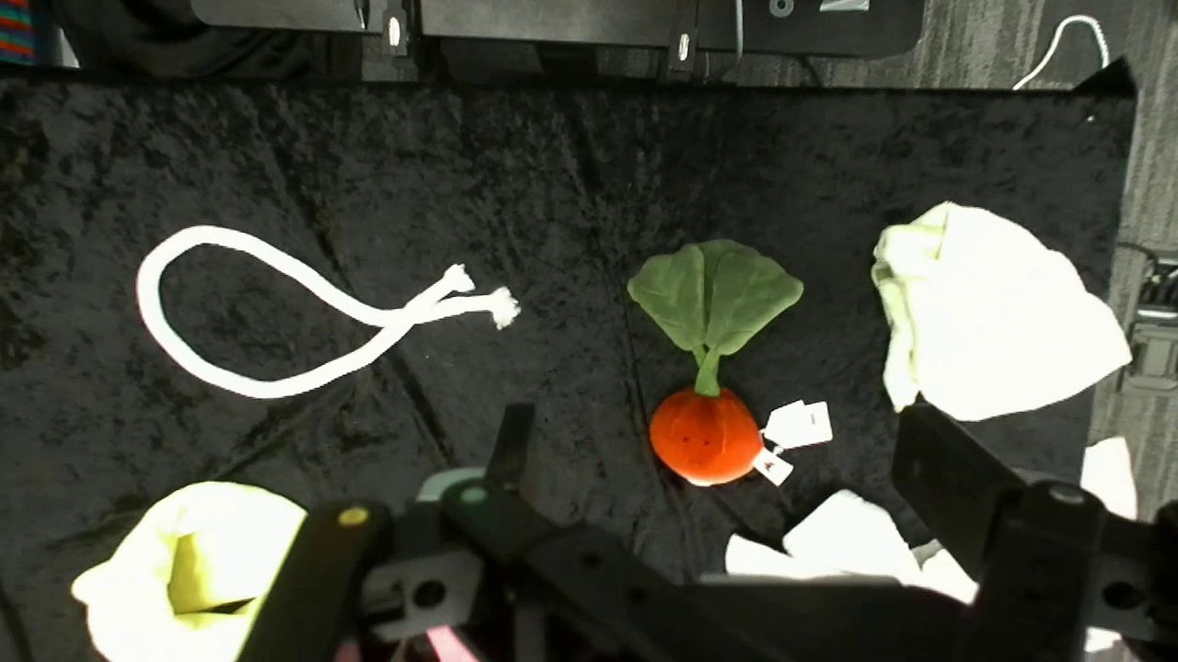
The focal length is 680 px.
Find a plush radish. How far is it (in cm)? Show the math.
Pixel: (705, 437)
Edges: (669, 467), (727, 240)
Span in pixels = sqrt((727 - 669)**2 + (467 - 240)**2) = 234 px
Physical span ~ 18.0 cm
Distance from the camera = focal length * physical span / span in pixels = 680 * 18.0 / 234 = 52.3 cm
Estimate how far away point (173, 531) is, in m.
0.55
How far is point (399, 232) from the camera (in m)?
0.54
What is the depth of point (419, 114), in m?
0.52
